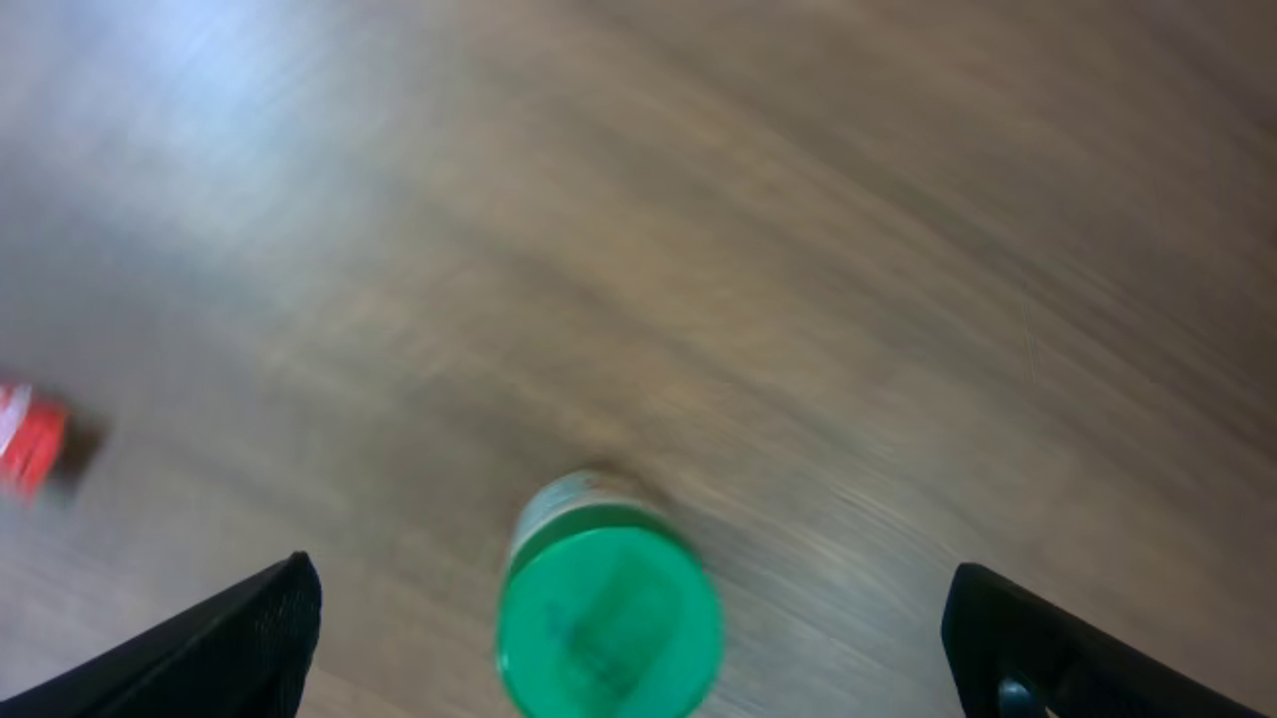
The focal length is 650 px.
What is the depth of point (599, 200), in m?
0.264
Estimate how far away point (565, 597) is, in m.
0.168
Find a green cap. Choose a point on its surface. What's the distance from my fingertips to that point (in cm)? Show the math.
Where the fingertips would meet: pixel (631, 594), depth ~ 9.5 cm
Green cap: pixel (609, 621), depth ~ 16.9 cm
Ahead = object depth - fingertip depth = 16.9 - 9.5 = 7.4 cm
Right of the fingertips ~ -0.6 cm
Down from the fingertips ~ 3.4 cm
Total distance = sqrt(ahead**2 + right**2 + down**2) = sqrt(7.4**2 + (-0.6)**2 + 3.4**2) = 8.2 cm
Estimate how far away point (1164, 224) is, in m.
0.294
